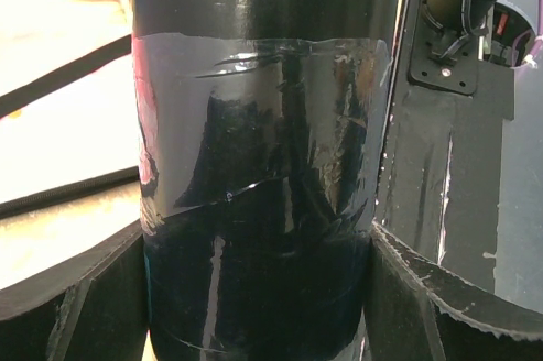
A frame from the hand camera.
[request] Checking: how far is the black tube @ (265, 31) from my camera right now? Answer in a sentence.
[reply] The black tube @ (265, 31) sits about 80 mm away.
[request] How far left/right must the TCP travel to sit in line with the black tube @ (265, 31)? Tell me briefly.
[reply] From here, 5 mm to the right.
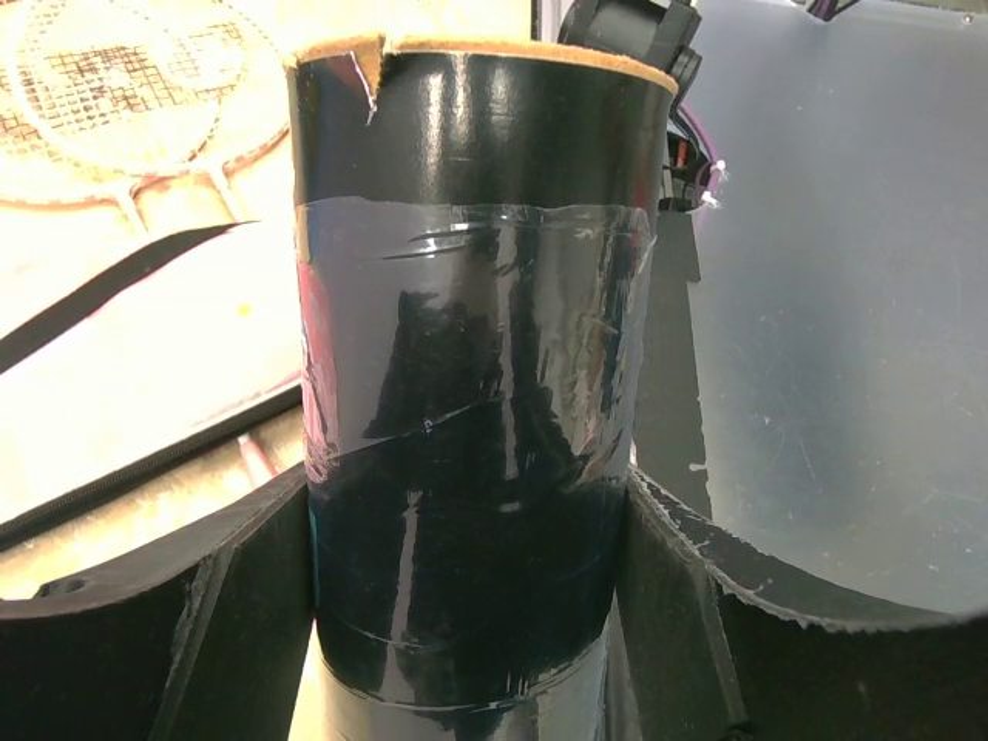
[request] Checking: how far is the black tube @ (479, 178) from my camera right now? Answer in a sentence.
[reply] The black tube sits about 79 mm away.
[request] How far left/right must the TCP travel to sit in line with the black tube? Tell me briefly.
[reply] From here, 5 mm to the right.
